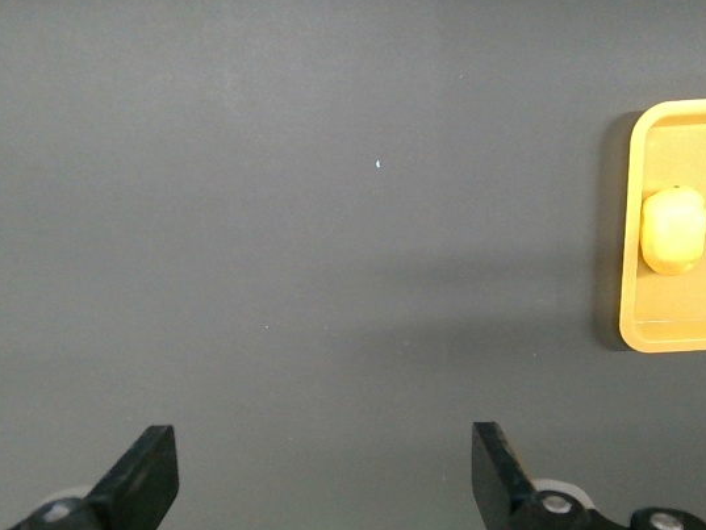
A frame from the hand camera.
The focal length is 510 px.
Q: Of point (675, 513) and the point at (672, 228), which one is farther from the camera? Tell me briefly.
A: The point at (672, 228), I'd say.
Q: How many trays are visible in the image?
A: There is one tray visible.
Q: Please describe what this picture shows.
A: The picture shows a plain grey surface with a yellow tray holding a rounded yellow object at the right edge, and two black gripper fingers at the bottom.
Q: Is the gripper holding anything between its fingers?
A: No, it is not.
